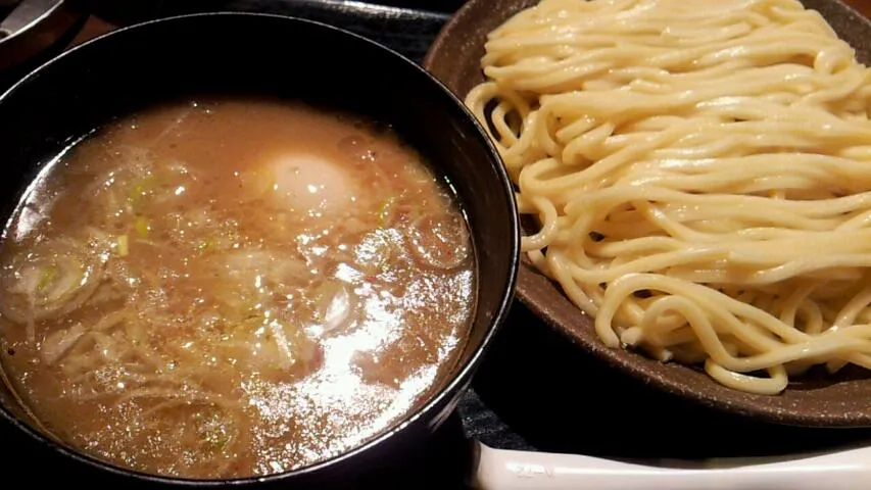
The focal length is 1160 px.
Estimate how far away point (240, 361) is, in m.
0.340
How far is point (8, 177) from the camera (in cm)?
36.6
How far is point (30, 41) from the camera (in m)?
0.493
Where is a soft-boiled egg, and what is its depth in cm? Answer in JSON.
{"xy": [308, 184], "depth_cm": 38.6}
